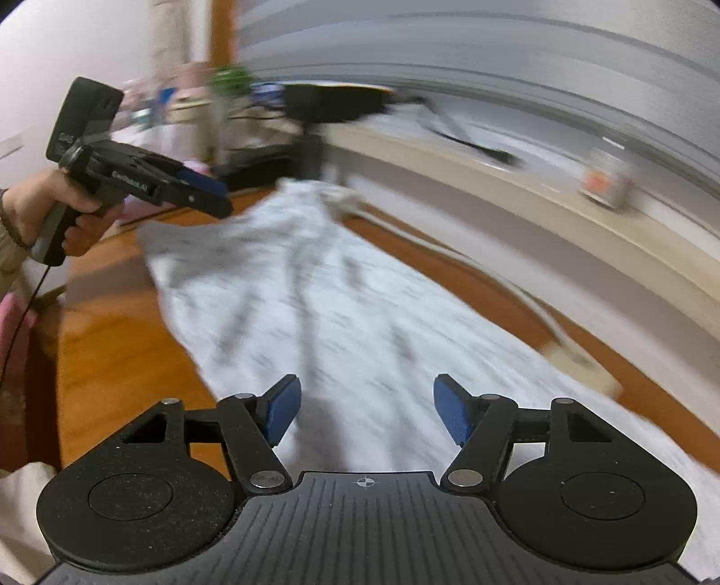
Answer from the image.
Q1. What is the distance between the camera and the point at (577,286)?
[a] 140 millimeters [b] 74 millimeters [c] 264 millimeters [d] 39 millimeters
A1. c

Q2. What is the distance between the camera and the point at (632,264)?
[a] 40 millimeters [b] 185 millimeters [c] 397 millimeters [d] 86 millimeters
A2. b

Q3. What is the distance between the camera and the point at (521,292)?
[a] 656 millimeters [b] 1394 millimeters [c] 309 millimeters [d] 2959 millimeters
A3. c

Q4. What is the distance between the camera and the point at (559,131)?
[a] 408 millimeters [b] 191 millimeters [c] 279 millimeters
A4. c

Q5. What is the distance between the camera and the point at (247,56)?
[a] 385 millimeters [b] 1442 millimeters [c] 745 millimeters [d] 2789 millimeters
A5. c

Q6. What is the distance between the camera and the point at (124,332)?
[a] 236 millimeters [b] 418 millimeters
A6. a

